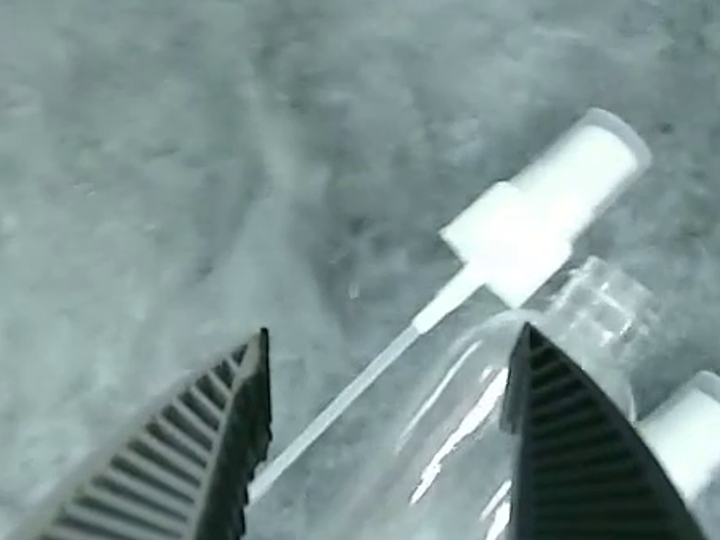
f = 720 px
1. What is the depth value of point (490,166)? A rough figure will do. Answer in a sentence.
From where the picture was taken, point (490,166) is about 16 centimetres away.
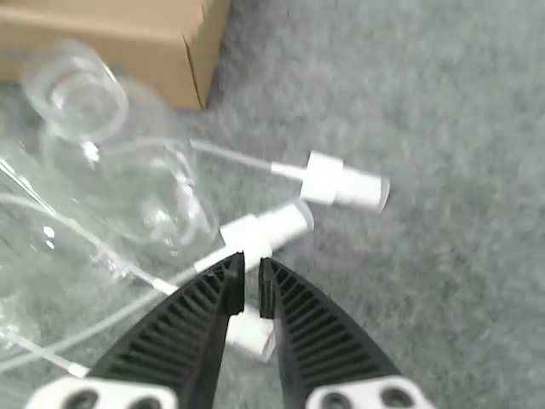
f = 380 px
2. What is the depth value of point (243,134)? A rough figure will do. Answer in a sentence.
From where the picture was taken, point (243,134) is about 22 centimetres away.
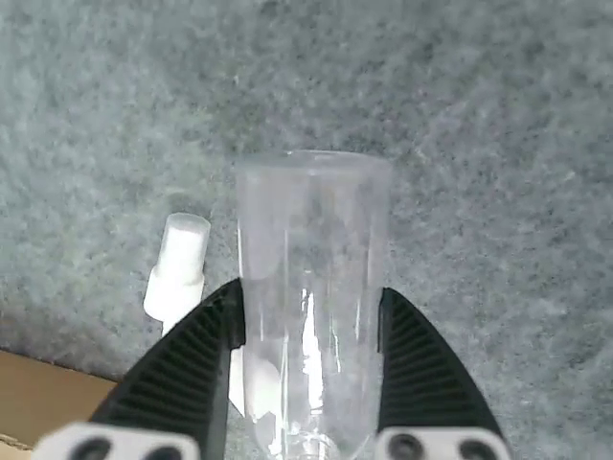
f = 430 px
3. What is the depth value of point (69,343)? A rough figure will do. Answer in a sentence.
From where the picture was taken, point (69,343) is about 23 centimetres away.
